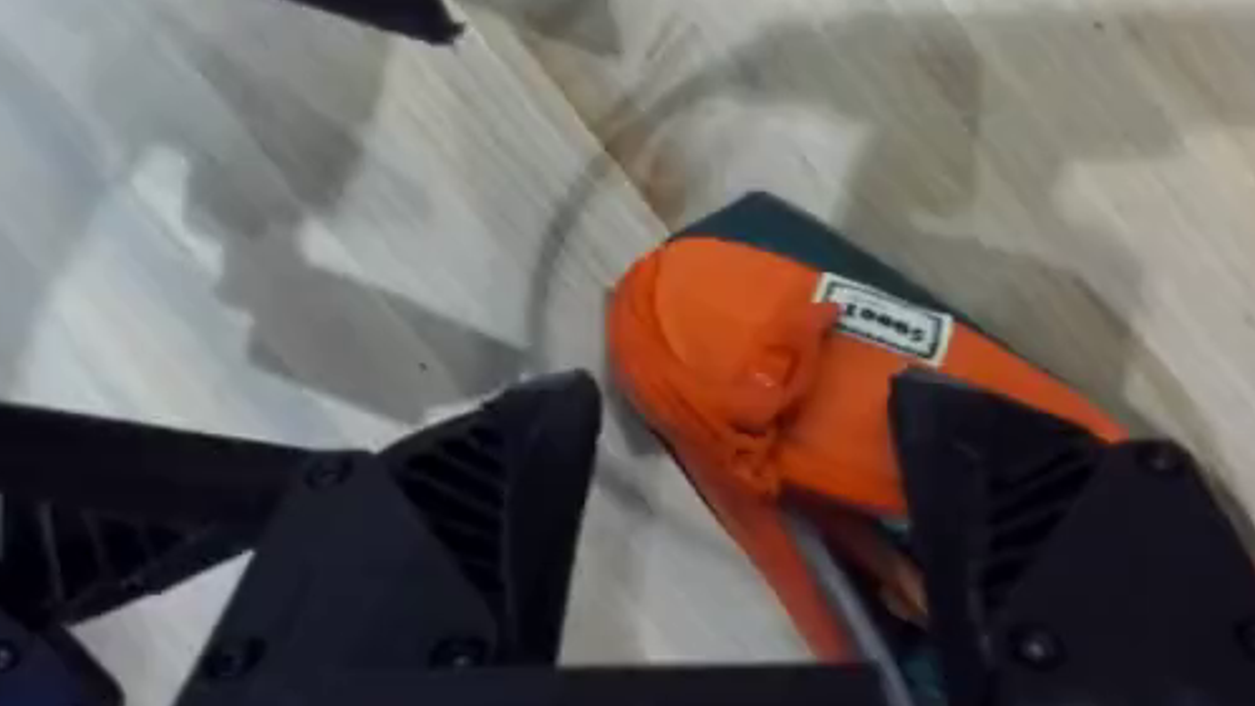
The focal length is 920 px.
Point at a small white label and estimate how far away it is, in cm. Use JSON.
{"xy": [880, 318], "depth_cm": 24.4}
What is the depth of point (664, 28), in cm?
27.5
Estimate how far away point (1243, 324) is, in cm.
27.3
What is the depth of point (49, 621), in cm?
17.4
